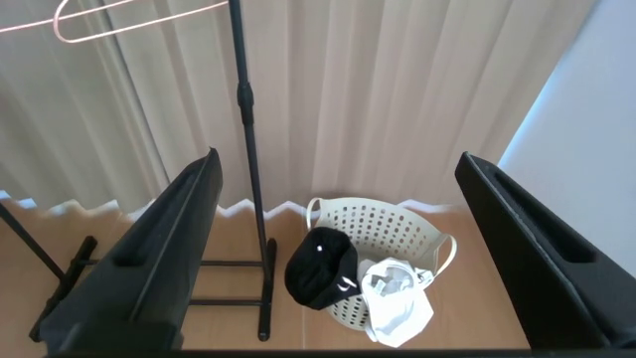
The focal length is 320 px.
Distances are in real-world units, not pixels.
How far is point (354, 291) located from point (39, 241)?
1.34 metres

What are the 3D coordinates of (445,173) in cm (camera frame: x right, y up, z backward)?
(56.5, 3.0, -142.3)

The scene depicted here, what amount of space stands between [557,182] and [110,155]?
5.335 ft

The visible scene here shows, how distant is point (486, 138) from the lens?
1.29m

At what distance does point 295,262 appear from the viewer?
936 mm

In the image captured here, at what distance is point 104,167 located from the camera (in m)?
1.25

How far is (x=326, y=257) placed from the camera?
968mm

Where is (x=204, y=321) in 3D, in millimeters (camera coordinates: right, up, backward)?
(-405, -505, -1150)

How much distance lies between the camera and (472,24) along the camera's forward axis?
3.151 ft

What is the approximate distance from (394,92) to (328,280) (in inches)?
26.29

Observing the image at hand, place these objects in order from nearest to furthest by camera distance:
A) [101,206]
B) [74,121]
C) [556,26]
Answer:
[556,26] → [74,121] → [101,206]

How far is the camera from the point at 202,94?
1099 millimetres

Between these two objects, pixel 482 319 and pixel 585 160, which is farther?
pixel 482 319

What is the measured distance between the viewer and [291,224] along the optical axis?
1.49m

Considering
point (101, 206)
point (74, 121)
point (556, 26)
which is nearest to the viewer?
point (556, 26)

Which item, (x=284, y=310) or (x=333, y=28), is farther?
(x=284, y=310)

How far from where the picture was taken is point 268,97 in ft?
3.67

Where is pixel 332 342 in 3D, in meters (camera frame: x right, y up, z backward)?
(0.052, -0.565, -1.124)

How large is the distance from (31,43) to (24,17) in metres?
0.08

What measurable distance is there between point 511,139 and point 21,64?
1.74m

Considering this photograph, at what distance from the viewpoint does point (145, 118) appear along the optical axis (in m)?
1.12

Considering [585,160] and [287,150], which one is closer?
[585,160]

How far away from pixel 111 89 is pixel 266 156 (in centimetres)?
58.0
